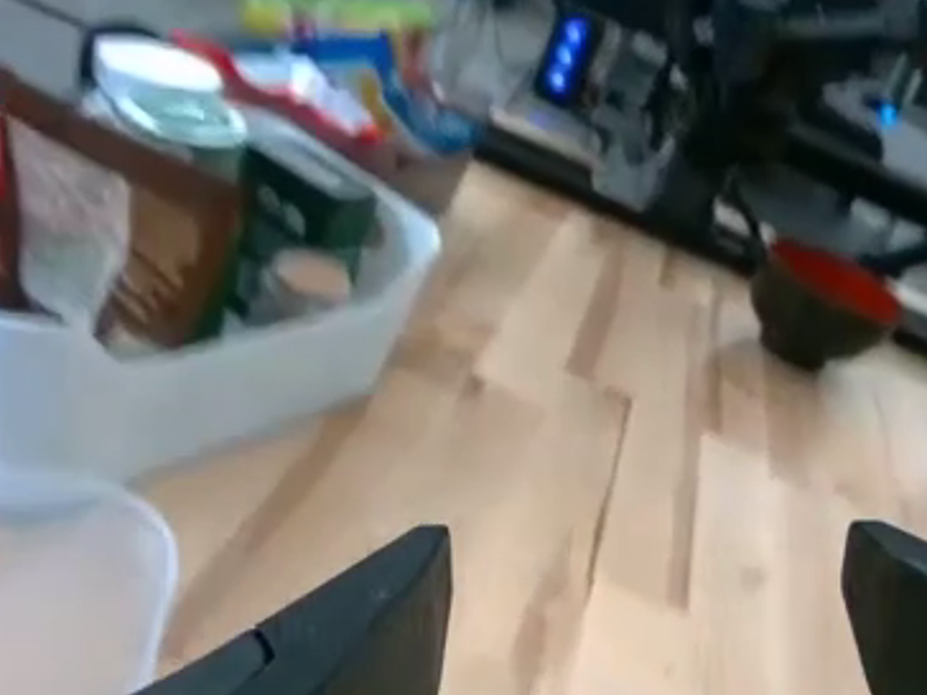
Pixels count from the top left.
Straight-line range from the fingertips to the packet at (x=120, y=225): 0.231 meters.
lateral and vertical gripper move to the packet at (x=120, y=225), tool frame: Left by 0.156 meters, up by 0.023 meters.
